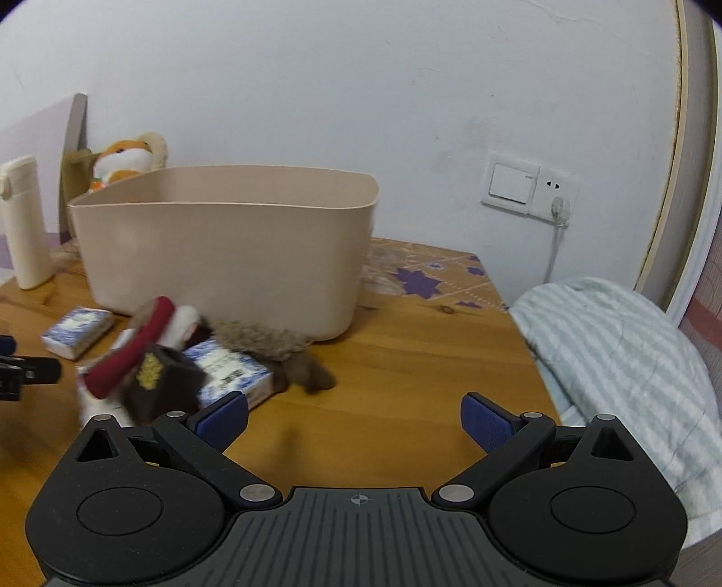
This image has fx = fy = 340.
- Say the depth of the point at [173, 242]. I need it in meters. No need to be exact.
= 0.22
- What's the z-distance of the point at [630, 169] from the camera in meters? No need to be exact.
= 0.42
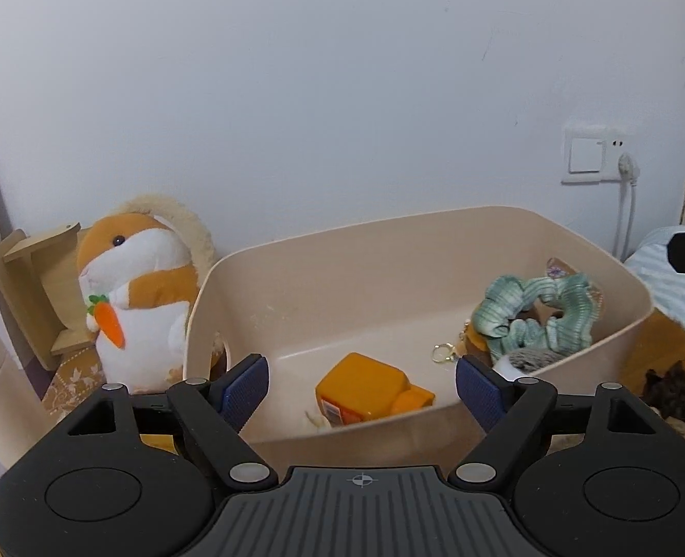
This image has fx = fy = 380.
- Say the depth of the point at [494, 510]. I need it in meters. No need to be exact.
= 0.05
- What's the z-distance of the point at [338, 330] from the camera in meters? No need to be exact.
= 0.37
